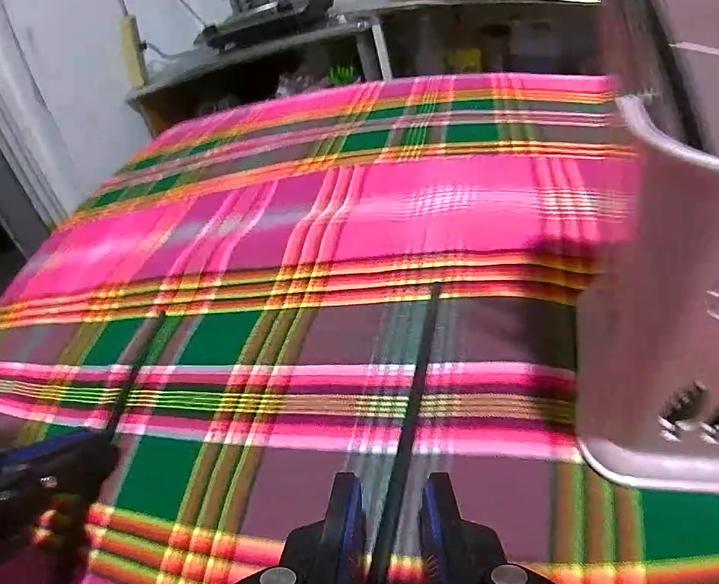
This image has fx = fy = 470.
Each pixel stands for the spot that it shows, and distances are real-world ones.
The spot at pixel (x=326, y=287) and the spot at pixel (x=66, y=482) are 5.9 in apart.
The spot at pixel (x=49, y=176) has a depth from the camera of 41.6 in.
Between the spot at pixel (x=93, y=571) and the spot at pixel (x=326, y=287), the more distant from the lens is the spot at pixel (x=326, y=287).
The spot at pixel (x=376, y=325) appears at a camera distance of 8.0 in.
The camera's distance to the spot at pixel (x=135, y=438) comes out to 7.4 in.
The distance from the spot at pixel (x=301, y=545) to the spot at pixel (x=376, y=325) is 4.8 in.
